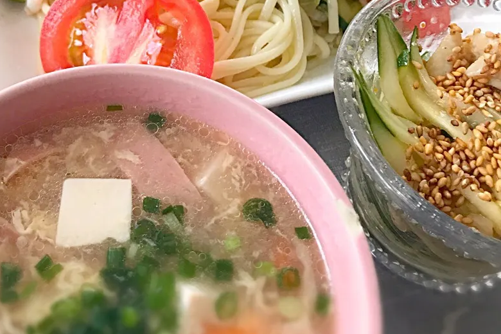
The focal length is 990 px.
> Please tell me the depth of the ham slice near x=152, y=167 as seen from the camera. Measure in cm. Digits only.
29.4
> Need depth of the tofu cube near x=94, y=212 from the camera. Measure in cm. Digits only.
28.3
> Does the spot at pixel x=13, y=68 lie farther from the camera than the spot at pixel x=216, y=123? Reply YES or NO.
YES.
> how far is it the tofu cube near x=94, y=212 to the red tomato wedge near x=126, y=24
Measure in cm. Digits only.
9.2
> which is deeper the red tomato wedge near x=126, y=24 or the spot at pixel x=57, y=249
red tomato wedge near x=126, y=24
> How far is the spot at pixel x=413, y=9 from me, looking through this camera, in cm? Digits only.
34.7
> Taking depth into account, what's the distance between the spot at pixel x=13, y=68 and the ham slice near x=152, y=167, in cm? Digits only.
8.7
